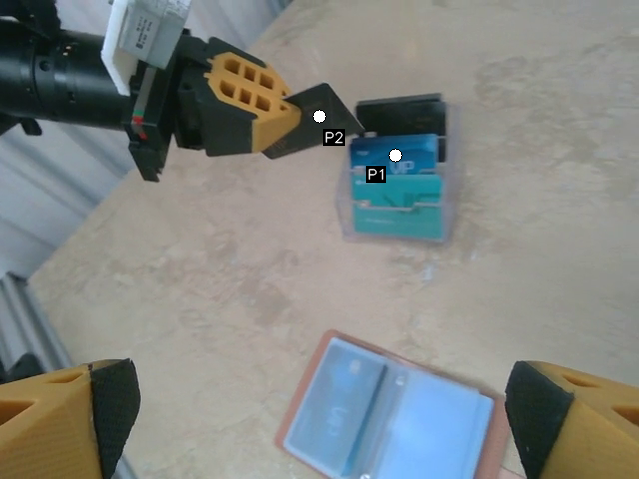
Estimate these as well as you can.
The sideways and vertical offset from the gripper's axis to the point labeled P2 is 0.1 cm to the left and 2.6 cm up.
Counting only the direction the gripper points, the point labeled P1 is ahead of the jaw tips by 29.9 cm.
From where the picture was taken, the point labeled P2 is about 26.5 cm away.
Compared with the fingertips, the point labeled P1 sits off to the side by 6.9 cm to the right.
